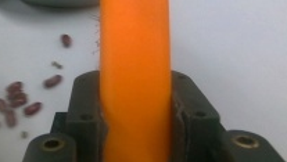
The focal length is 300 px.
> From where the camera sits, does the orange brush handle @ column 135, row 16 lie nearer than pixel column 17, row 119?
Yes
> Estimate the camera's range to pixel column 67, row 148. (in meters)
Depth: 0.067 meters.
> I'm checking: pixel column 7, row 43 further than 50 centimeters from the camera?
No
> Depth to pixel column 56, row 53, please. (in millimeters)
It's roughly 291 millimeters from the lens.
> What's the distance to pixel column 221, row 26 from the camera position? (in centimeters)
I'd say 33.4 centimeters.
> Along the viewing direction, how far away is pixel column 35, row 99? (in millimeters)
Close to 256 millimeters.
